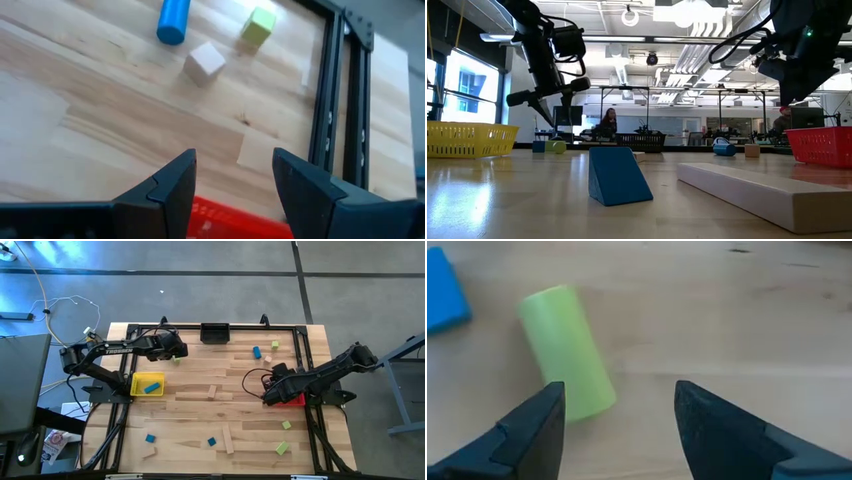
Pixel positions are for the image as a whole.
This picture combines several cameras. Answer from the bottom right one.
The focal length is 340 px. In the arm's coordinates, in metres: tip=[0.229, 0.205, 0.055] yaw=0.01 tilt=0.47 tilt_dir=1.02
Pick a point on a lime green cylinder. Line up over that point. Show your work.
Lime green cylinder: pixel (567, 353)
Going straight down, the gripper lands at: (590, 386)
Offset right in the picture ≈ -0.011 m
Offset up in the picture ≈ 0.015 m
Picture right, in the arm's axes = (cos(yaw), sin(yaw)) = (cos(0.01), sin(0.01)) = (1.000, 0.010)
Picture up, in the arm's axes = (-sin(yaw), cos(yaw)) = (-0.010, 1.000)
Move = offset right × picture right + offset up × picture up = -0.011 × (1.000, 0.010) + 0.015 × (-0.010, 1.000) = (-0.011, 0.015) m
Goal = tip + move = (0.229, 0.205) + (-0.011, 0.015) = (0.218, 0.220) m
Length of the move = √((-0.011)² + 0.015²) = 0.019 m
Lined up to begin with (within 0.02 m)? 0.019 < 0.02, so yes
